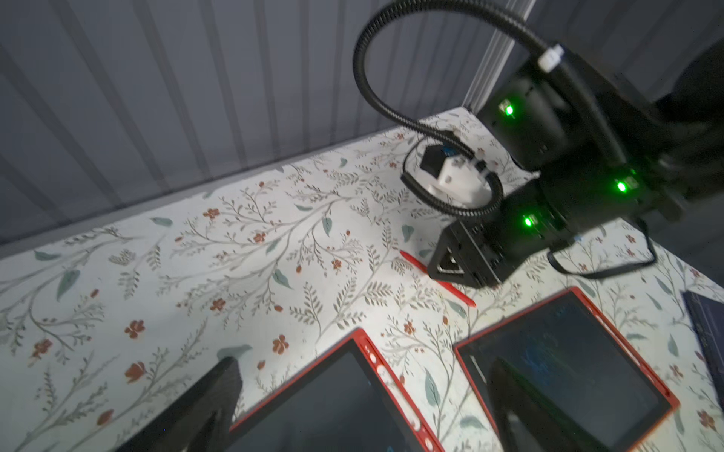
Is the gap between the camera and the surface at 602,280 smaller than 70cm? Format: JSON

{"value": true}

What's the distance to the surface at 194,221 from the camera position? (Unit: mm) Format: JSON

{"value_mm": 331}

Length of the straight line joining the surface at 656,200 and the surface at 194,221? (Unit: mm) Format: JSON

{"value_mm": 435}

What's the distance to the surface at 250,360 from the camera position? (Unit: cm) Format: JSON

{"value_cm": 24.9}

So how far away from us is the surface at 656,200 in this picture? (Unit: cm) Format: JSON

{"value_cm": 15.4}

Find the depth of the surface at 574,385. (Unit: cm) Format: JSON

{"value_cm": 27.9}

